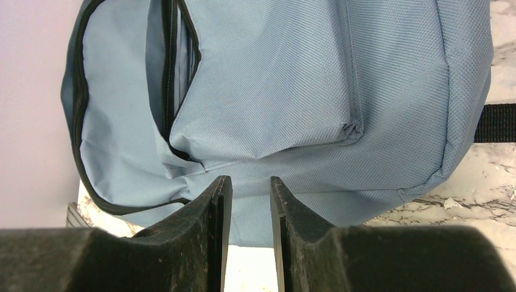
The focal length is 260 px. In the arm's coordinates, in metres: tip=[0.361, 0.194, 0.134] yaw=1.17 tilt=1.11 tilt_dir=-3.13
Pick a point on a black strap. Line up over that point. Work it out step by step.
Black strap: pixel (496, 121)
Where the gripper would land: (293, 179)
Offset right in the picture ≈ 0.113 m
Offset up in the picture ≈ 0.036 m
Picture right, in the arm's axes = (cos(yaw), sin(yaw)) = (cos(1.17), sin(1.17)) = (0.390, 0.921)
Picture up, in the arm's axes = (-sin(yaw), cos(yaw)) = (-0.921, 0.390)
Move = offset right × picture right + offset up × picture up = 0.113 × (0.390, 0.921) + 0.036 × (-0.921, 0.390) = (0.011, 0.118) m
Target = tip + move = (0.361, 0.194) + (0.011, 0.118) = (0.372, 0.312) m
Distance to move = √(0.011² + 0.118²) = 0.119 m
Lined up to begin with (within 0.02 m)? 0.119 ≥ 0.02, so no
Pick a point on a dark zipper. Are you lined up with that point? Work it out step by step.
Dark zipper: pixel (167, 79)
Where the gripper would land: (293, 179)
Offset right in the picture ≈ -0.120 m
Offset up in the picture ≈ 0.095 m
Picture right, in the arm's axes = (cos(yaw), sin(yaw)) = (cos(1.17), sin(1.17)) = (0.390, 0.921)
Picture up, in the arm's axes = (-sin(yaw), cos(yaw)) = (-0.921, 0.390)
Move = offset right × picture right + offset up × picture up = -0.120 × (0.390, 0.921) + 0.095 × (-0.921, 0.390) = (-0.134, -0.073) m
Target = tip + move = (0.361, 0.194) + (-0.134, -0.073) = (0.227, 0.121) m
Distance to move = √((-0.134)² + (-0.073)²) = 0.153 m
Lined up (within 0.02 m)? 0.153 ≥ 0.02, so no
